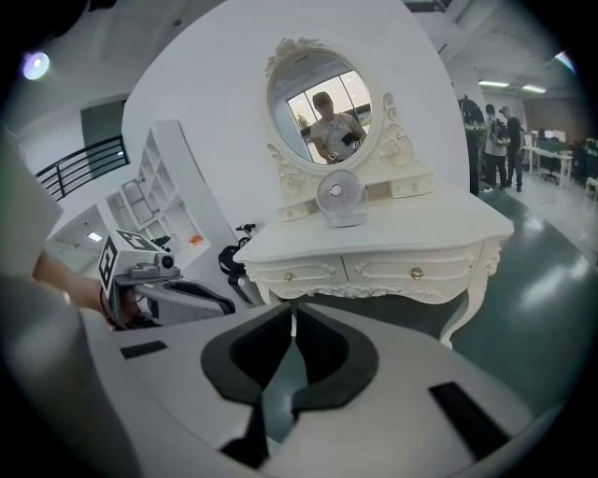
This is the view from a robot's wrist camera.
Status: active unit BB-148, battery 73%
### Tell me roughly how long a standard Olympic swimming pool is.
A standard Olympic swimming pool is 50 metres long.

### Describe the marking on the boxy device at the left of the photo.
It has a black-and-white blocky pattern, like a square printed marker.

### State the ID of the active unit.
The active unit is BB-148.

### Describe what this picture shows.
A wide-angle view over a gripper's dark jaws shows an ornate white dressing table with an oval mirror and a small fan, in a bright indoor space with people in the background.

### The drawers at <354, 273> — depth?
416 millimeters

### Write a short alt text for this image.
A gripper faces a white vanity table whose mirror reflects a person.

